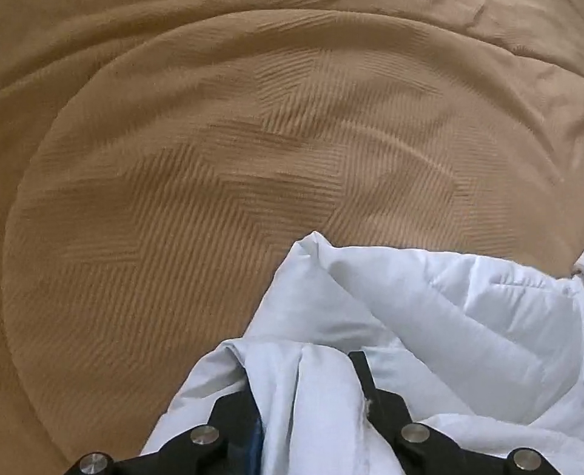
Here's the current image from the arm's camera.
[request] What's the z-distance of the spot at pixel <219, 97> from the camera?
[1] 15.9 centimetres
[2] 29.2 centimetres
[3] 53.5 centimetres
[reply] [1] 15.9 centimetres
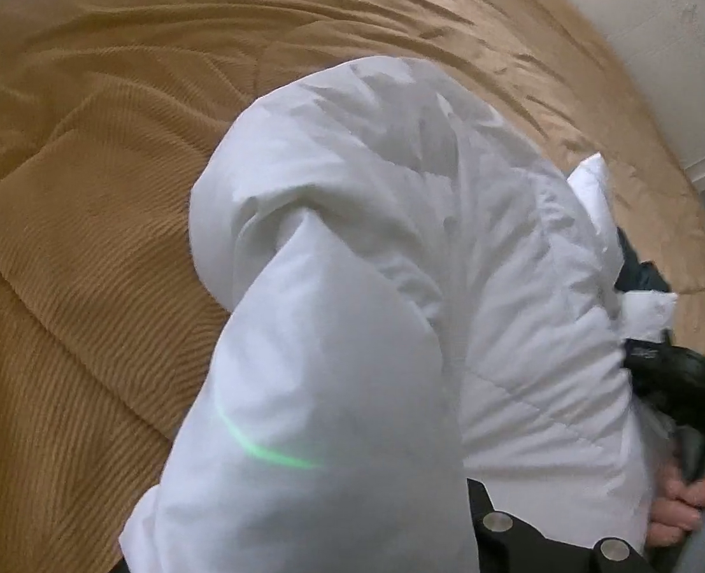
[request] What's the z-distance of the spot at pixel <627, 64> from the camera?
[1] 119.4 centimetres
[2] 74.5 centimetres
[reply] [1] 119.4 centimetres
